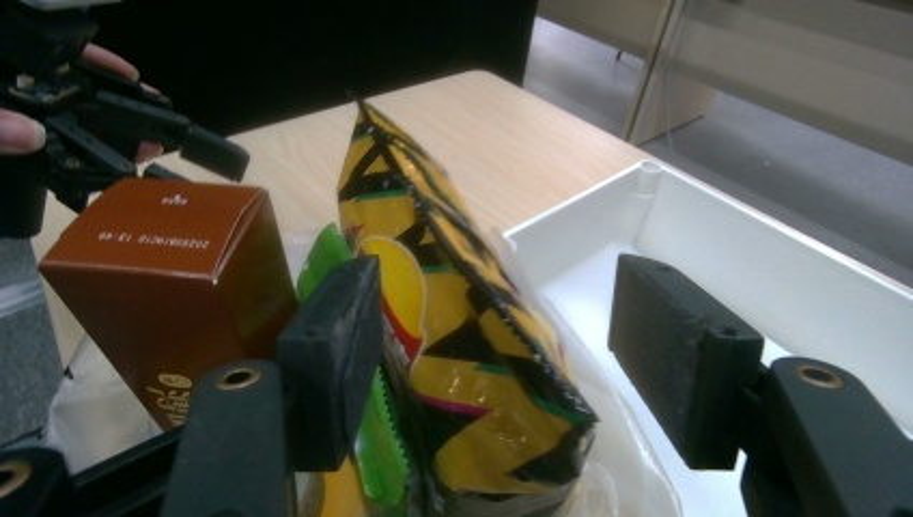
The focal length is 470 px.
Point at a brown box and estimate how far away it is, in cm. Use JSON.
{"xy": [162, 268], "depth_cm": 13.6}
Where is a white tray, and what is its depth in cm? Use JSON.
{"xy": [827, 311], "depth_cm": 32.9}
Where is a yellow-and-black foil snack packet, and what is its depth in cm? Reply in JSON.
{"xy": [496, 414], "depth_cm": 11.5}
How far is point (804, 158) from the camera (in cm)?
187.2
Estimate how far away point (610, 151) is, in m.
0.569
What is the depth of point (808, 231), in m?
1.531
